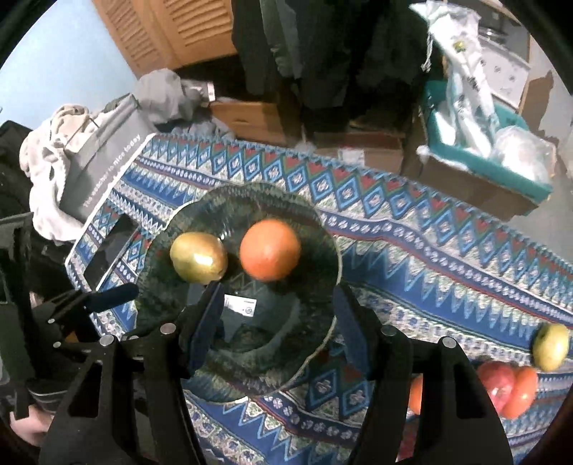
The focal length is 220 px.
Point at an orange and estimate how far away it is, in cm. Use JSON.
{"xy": [269, 250], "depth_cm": 20.8}
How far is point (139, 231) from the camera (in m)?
0.34
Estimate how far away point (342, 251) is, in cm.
23.3
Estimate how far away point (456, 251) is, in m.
0.19
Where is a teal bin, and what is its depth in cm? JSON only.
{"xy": [434, 88], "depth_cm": 33.9}
